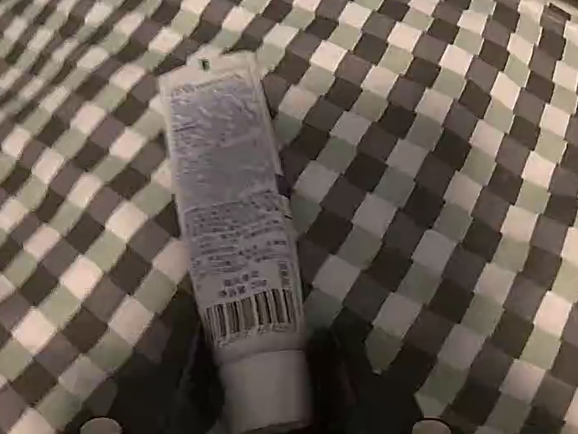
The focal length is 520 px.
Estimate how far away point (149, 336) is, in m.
0.126
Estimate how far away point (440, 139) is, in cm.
14.7
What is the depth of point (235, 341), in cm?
11.3
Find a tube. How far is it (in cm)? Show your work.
Pixel: (236, 240)
Edges: (186, 253), (295, 233)
Size in pixels = √((295 − 186)² + (253 − 233)²) = 111 px
True size ≈ 2.7 cm
Distance from the camera = focal length × true size / size in pixels = 520 × 2.7 / 111 = 12.6 cm
